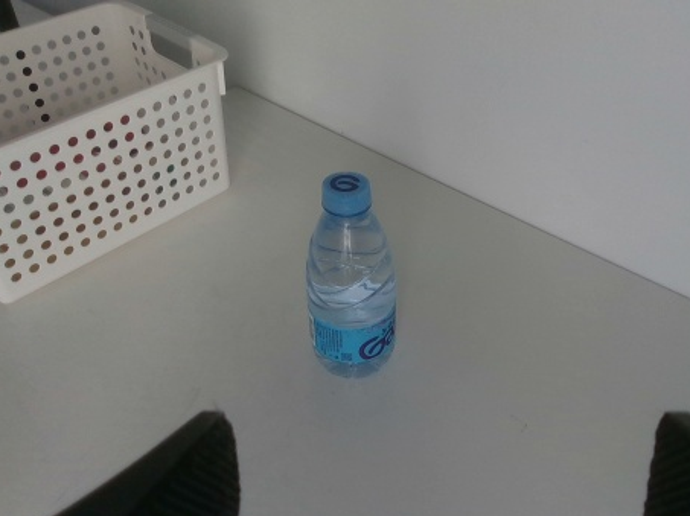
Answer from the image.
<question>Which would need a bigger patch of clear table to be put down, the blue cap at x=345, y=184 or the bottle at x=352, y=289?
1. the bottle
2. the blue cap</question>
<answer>1. the bottle</answer>
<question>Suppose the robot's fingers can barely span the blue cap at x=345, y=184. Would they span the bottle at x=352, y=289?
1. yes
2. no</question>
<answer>2. no</answer>
